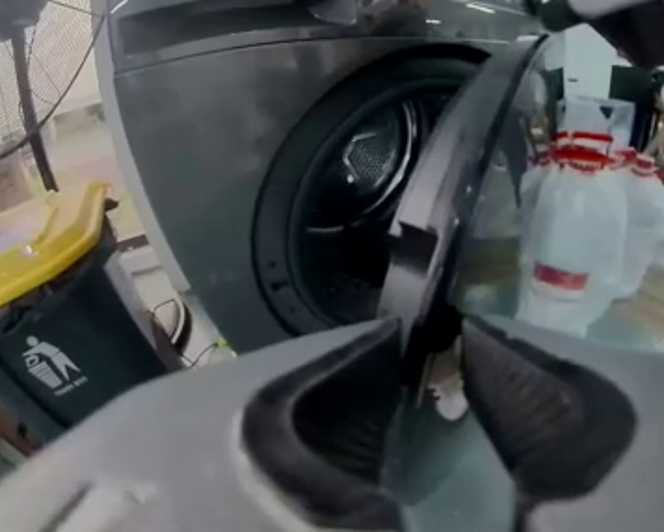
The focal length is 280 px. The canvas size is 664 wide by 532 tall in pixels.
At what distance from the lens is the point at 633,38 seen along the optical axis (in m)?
0.068

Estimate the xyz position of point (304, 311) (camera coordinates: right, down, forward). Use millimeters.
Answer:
(-33, 54, 349)

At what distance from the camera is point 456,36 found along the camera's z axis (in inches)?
7.70

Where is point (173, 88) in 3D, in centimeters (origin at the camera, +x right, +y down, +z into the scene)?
(-13.0, -12.3, 18.4)

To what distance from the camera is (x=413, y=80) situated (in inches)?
8.57

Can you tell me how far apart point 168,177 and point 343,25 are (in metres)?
0.191

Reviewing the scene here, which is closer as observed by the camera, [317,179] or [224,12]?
[224,12]

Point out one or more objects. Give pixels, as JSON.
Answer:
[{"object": "floor fan", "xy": [2, 26]}]

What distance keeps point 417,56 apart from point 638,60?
19.1 centimetres

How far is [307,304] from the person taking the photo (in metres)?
0.345

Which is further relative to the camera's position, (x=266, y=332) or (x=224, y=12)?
(x=266, y=332)

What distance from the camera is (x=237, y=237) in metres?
0.265

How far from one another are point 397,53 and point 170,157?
21.4cm

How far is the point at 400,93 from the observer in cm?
22.5

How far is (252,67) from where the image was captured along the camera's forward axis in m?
0.187

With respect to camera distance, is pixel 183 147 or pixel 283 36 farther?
pixel 183 147

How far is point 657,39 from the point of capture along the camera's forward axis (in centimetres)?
5.6

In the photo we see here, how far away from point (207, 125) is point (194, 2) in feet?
0.312
